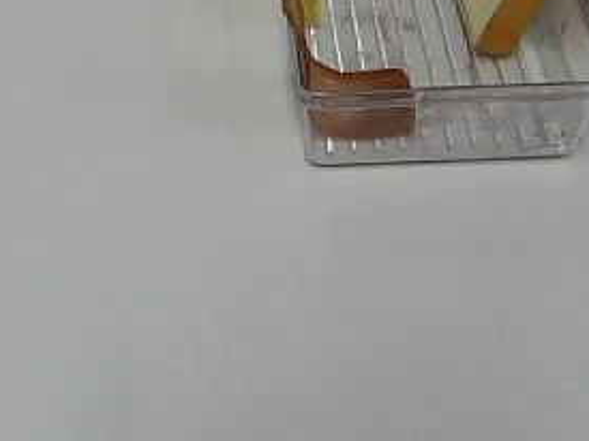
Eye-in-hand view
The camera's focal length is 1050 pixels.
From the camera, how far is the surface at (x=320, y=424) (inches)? 15.7 in
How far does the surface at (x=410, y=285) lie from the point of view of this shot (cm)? 44.3 cm
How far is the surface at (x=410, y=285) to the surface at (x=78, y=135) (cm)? 16.9 cm
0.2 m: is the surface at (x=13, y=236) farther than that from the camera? yes
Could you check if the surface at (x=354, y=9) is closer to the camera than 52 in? yes
